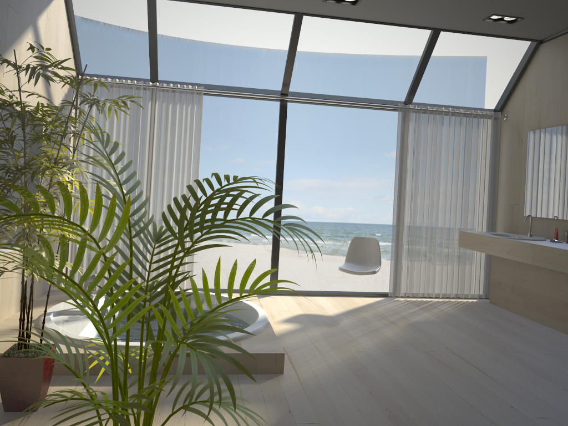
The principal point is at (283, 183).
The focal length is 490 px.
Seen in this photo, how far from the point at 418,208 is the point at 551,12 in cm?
223

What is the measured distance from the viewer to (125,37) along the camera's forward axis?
14.2 metres

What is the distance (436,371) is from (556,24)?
10.9ft

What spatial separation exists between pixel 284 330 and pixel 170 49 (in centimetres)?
1256

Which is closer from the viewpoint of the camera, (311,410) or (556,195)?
(311,410)

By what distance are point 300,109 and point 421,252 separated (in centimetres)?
1080

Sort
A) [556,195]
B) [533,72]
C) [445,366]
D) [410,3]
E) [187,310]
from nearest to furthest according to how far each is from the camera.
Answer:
[187,310] → [445,366] → [410,3] → [556,195] → [533,72]

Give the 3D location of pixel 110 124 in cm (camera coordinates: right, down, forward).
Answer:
(-171, -58, 482)

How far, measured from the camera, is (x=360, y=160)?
51.0 ft

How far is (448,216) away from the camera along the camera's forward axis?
211 inches

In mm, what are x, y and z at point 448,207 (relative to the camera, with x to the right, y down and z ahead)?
(1797, 264, 5365)

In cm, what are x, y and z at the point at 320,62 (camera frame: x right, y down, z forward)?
(117, -384, 1562)

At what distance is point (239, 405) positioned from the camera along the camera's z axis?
4.68 feet

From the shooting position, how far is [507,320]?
182 inches

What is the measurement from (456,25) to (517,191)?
188cm

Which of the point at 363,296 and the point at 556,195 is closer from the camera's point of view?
the point at 556,195

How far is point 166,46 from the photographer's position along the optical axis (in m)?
14.7

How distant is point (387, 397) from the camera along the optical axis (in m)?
2.71

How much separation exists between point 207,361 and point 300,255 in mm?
14515

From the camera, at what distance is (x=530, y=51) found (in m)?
5.04

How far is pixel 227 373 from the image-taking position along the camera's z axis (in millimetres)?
2912

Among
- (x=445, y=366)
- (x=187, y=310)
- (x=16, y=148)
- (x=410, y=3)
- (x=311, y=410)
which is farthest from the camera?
(x=410, y=3)

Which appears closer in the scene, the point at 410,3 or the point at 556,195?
the point at 410,3
